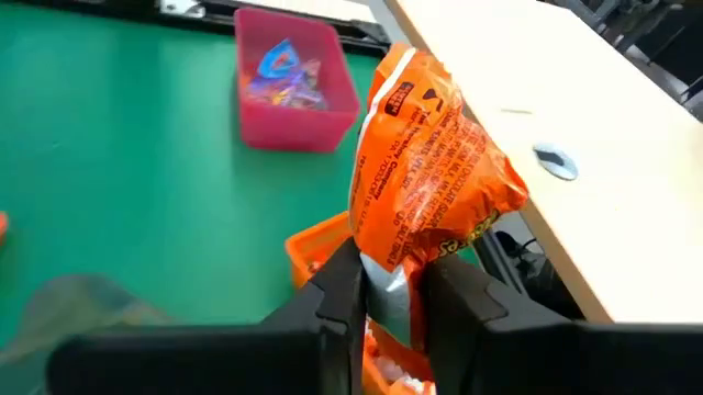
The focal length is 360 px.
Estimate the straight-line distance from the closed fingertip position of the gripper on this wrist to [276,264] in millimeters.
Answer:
225

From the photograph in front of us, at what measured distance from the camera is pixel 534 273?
89.7 cm

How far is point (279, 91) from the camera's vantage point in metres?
0.400

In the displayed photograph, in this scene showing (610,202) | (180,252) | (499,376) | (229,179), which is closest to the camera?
(499,376)

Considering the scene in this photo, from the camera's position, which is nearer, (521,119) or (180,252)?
(180,252)

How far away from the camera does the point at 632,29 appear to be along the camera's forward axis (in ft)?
9.271

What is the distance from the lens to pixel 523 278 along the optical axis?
0.895 metres

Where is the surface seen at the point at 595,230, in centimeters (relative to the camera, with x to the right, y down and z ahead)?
(31.5, 4.5, 45.4)

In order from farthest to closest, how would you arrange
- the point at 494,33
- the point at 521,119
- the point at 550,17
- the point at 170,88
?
the point at 550,17
the point at 494,33
the point at 521,119
the point at 170,88

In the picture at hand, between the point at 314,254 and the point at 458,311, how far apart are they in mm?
236

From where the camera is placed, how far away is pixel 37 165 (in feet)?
0.996

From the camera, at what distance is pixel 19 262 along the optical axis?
0.837 feet

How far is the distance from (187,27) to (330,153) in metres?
0.274

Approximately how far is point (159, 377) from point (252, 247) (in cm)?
29.4

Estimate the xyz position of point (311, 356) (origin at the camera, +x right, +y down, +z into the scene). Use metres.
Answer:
(-0.004, 0.016, 0.034)

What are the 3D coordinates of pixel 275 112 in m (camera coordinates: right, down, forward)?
(-0.074, -0.082, 0.350)

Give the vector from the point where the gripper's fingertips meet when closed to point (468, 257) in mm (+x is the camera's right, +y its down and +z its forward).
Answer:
(119, 49, 283)

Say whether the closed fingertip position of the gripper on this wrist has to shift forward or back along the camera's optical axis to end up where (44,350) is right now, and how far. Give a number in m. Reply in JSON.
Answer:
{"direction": "forward", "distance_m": 0.092}

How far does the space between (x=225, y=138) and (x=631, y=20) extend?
358.0 cm

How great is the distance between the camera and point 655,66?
3137mm

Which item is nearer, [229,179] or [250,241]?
[250,241]

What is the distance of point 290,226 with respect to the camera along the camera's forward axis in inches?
13.56

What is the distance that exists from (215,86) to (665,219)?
657mm

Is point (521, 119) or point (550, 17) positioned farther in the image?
point (550, 17)

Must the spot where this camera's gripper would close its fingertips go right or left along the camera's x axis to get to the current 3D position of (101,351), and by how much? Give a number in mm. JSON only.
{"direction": "left", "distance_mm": 34}

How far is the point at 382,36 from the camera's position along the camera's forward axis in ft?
1.991

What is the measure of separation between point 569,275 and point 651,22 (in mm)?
3838
